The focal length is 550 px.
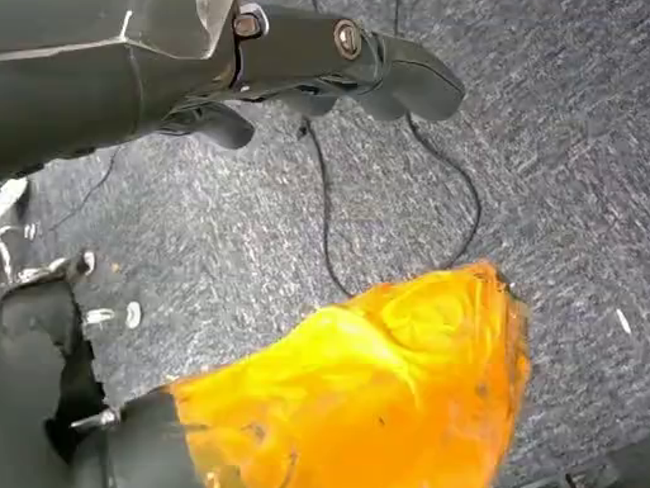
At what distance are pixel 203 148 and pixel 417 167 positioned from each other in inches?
17.47

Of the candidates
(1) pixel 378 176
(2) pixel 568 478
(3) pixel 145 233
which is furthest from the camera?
(3) pixel 145 233

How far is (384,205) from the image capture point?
2.495ft

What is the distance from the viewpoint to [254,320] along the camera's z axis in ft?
2.833

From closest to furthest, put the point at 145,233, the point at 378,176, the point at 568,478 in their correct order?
the point at 568,478
the point at 378,176
the point at 145,233

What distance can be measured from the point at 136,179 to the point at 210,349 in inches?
16.32

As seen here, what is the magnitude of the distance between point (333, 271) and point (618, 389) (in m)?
0.388

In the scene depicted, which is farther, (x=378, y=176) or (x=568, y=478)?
(x=378, y=176)

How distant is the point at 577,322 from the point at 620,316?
0.141ft

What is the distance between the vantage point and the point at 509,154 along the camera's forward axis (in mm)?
670

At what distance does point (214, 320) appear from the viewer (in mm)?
915

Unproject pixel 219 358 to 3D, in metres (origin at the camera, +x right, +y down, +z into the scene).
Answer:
(-0.175, 0.189, 0.898)

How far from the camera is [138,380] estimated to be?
3.318 feet

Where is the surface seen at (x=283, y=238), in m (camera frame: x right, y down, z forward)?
(-0.066, -0.008, 0.858)

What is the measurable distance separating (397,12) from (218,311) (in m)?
0.551

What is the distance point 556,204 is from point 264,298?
17.73 inches

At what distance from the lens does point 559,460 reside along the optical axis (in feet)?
1.907

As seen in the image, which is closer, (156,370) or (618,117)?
(618,117)

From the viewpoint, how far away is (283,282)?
84.3 cm

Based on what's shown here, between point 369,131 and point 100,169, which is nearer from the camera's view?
point 369,131

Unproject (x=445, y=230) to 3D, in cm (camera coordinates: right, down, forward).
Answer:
(15.5, -1.8, 70.3)

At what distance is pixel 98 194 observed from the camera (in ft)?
3.860

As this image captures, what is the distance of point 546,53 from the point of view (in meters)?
0.665
